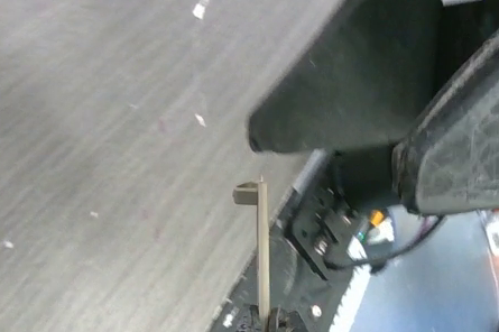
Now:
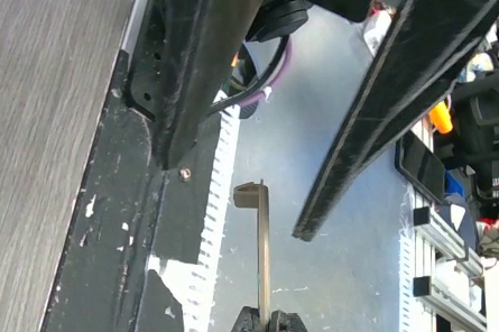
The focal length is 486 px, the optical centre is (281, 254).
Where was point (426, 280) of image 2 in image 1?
out of view
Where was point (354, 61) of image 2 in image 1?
[474, 246]
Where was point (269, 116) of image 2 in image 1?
[394, 277]
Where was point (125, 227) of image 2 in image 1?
out of view
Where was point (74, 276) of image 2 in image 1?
out of view
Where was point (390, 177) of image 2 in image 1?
out of view
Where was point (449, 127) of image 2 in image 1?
out of view
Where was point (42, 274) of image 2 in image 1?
out of view
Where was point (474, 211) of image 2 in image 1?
out of view
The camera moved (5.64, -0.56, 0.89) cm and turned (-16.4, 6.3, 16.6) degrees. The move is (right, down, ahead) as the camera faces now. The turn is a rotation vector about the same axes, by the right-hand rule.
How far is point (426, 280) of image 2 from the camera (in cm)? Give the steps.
Match in image 1: out of view, so can't triangulate
Depth ≈ 69.6 cm
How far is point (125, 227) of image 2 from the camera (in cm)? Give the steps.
Match in image 1: out of view, so can't triangulate
Depth ≈ 34.8 cm
